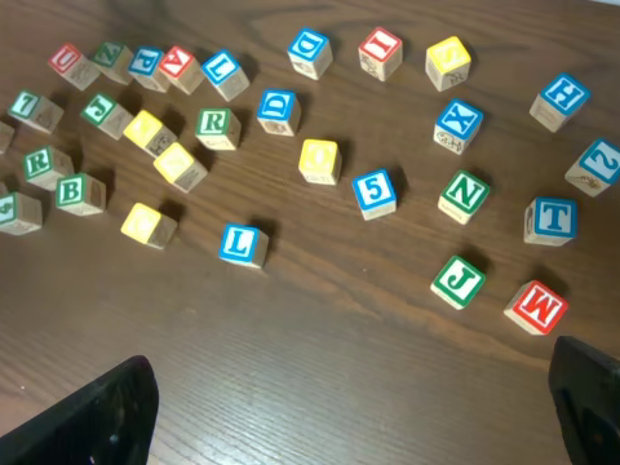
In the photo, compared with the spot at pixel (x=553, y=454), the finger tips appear higher.
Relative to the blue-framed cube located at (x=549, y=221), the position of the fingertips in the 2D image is lower.
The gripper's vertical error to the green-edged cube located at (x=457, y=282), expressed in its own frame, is 10 cm down.
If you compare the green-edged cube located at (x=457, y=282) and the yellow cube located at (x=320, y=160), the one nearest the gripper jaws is the green-edged cube.
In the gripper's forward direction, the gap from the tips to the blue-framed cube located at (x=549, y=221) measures 23 cm.
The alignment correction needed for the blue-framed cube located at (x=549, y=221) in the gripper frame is 16 cm right and 6 cm down.
